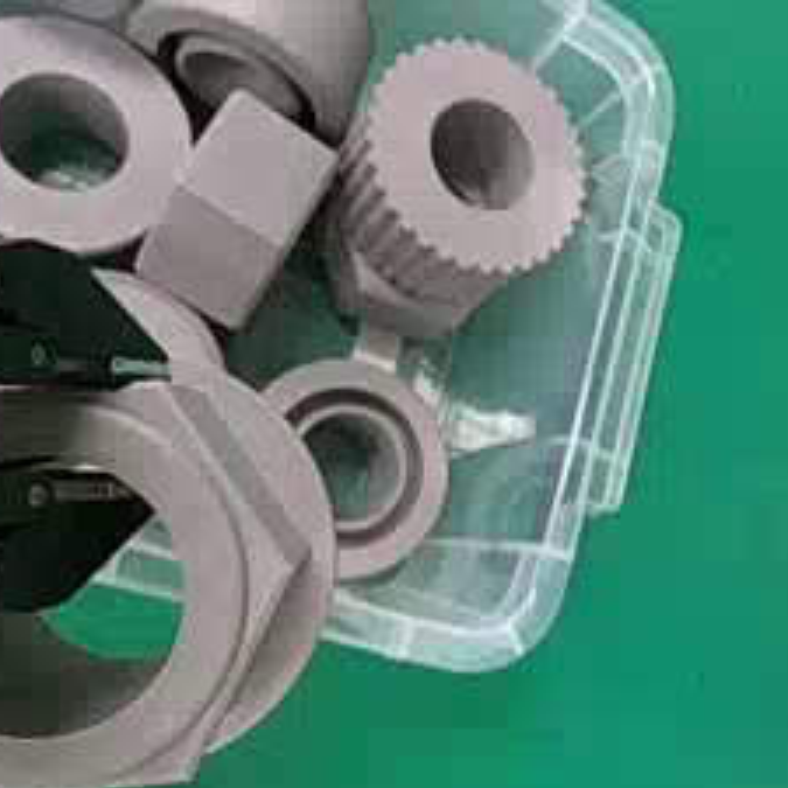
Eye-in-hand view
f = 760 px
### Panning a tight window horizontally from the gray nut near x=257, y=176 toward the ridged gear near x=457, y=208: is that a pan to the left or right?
right

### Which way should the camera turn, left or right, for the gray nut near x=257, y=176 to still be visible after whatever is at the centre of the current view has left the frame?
left

